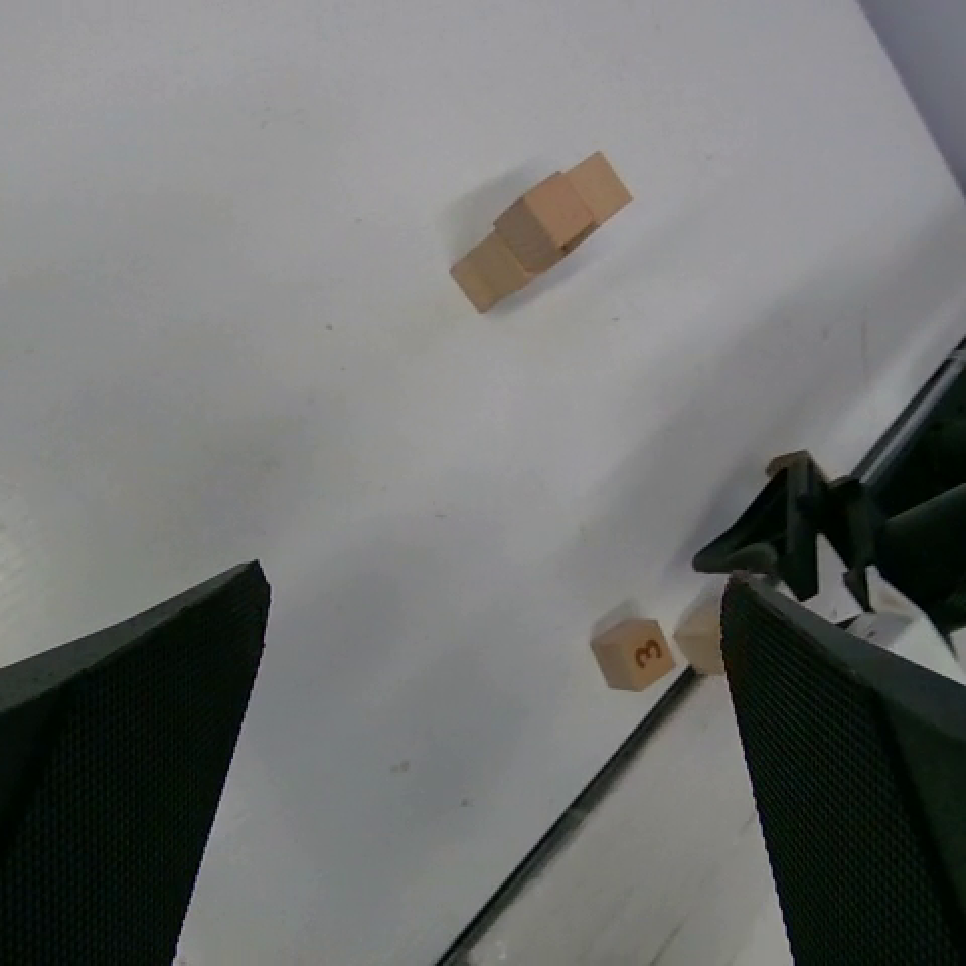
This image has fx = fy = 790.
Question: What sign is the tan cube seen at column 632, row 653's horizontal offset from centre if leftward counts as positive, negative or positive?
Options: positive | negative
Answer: negative

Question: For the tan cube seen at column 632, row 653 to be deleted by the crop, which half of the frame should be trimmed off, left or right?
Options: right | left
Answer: right

